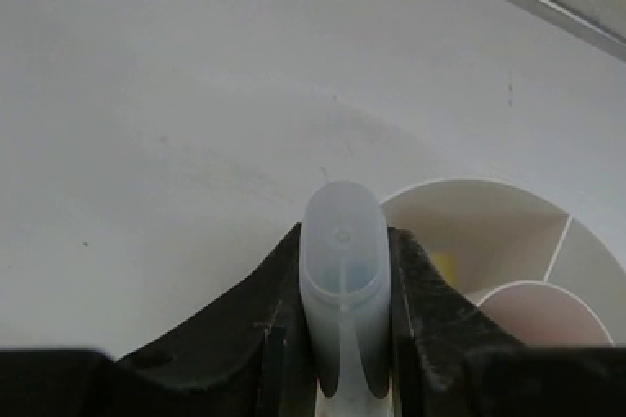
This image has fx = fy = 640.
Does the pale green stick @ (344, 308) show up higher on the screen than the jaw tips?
nope

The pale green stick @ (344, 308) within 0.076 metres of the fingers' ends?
yep

